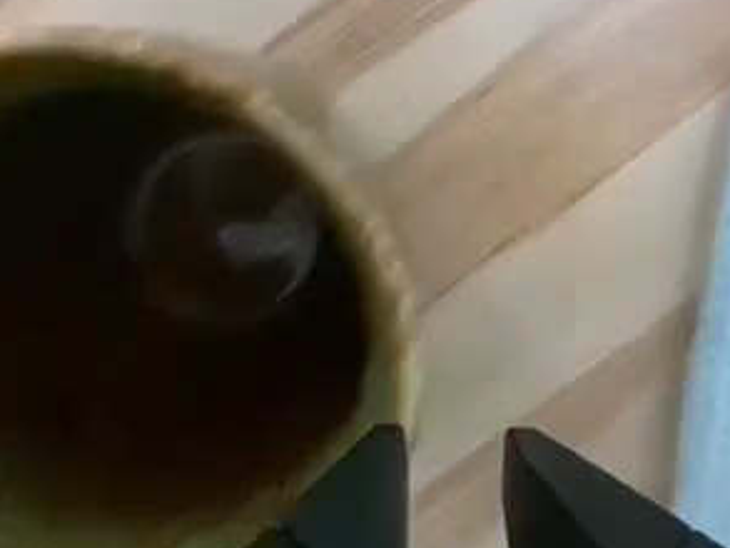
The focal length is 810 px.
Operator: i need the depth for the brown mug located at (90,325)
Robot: around 20.3 centimetres
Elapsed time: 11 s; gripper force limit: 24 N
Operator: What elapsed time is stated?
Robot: The stated elapsed time is 11 s.
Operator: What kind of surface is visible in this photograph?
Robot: A striped, light wooden surface
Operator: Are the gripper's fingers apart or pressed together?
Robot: Apart
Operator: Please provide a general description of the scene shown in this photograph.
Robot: A round, open vessel with a dark interior and a tan rim occupies the left side of the view, resting on a striped wooden surface. Two dark gripper fingers extend into the view from the bottom edge. A pale blue object is partly visible along the right edge.
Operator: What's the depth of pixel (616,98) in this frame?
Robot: around 22.1 centimetres
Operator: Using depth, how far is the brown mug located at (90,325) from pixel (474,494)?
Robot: around 13.0 centimetres
